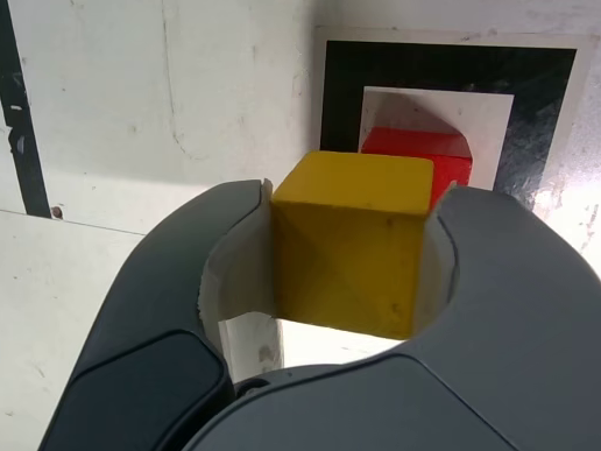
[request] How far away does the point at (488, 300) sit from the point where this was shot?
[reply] About 2.9 inches.
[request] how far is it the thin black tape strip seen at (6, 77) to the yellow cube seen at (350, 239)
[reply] About 9.6 inches.
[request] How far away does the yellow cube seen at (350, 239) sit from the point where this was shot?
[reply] About 4.3 inches.
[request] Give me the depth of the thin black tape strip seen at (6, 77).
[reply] About 9.8 inches.
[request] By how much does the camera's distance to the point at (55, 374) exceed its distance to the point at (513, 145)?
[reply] About 5.5 inches.
